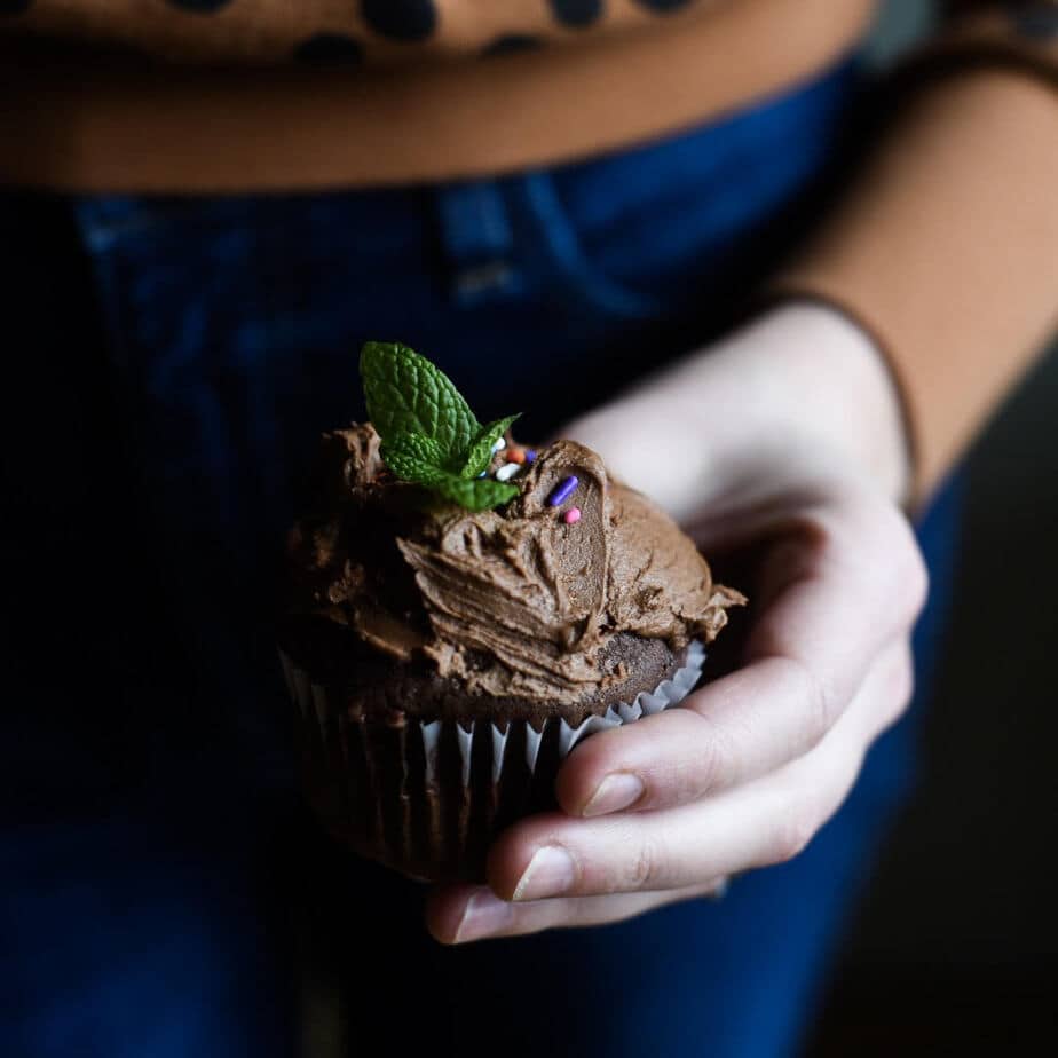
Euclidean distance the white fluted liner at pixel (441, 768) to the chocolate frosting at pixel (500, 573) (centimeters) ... 4
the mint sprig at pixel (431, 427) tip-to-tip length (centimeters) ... 3
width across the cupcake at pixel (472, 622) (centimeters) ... 7
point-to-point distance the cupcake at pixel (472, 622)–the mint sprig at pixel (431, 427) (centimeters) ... 3
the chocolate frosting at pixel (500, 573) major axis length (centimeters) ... 7
